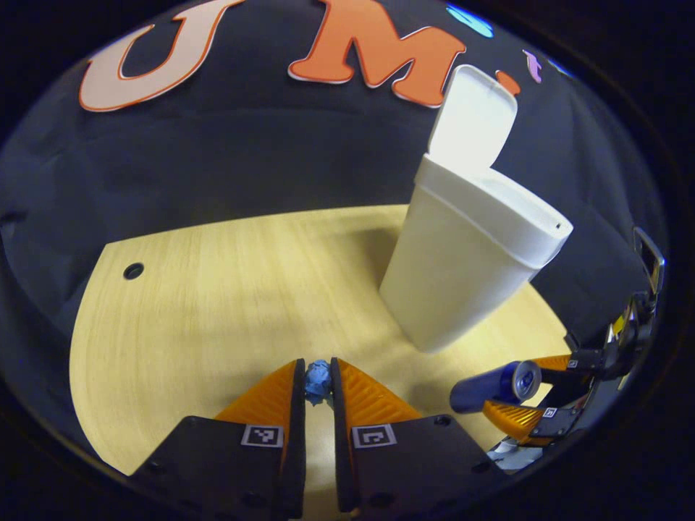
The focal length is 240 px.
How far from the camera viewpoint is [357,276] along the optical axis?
1.246 ft

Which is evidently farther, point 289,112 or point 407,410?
point 289,112

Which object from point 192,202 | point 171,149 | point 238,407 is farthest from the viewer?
point 192,202

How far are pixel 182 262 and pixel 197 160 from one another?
21.0 centimetres

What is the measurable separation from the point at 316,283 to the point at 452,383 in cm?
26.9

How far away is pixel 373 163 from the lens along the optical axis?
46.6cm

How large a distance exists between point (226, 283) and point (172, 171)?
0.822ft

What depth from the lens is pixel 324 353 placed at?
26.7cm

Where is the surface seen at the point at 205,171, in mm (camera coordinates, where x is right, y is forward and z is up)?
(-244, 325, 182)

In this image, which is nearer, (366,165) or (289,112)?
(289,112)

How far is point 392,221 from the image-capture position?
1.744 feet

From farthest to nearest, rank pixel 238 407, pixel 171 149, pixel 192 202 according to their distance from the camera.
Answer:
1. pixel 192 202
2. pixel 171 149
3. pixel 238 407

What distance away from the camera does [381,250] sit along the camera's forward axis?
44.4 cm

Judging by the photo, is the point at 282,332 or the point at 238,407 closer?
the point at 238,407

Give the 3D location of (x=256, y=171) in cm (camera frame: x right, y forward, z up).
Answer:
(-16.2, 37.5, 19.0)

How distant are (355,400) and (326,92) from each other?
453mm

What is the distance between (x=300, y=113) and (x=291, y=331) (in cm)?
39.4

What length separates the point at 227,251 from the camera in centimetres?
37.9

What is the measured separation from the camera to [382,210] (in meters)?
0.56

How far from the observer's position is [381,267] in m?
0.41

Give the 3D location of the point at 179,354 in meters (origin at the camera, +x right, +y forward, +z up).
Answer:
(-0.214, 0.219, -0.140)

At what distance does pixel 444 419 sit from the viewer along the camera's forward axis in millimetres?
56

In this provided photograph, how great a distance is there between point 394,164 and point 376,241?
8.27 inches
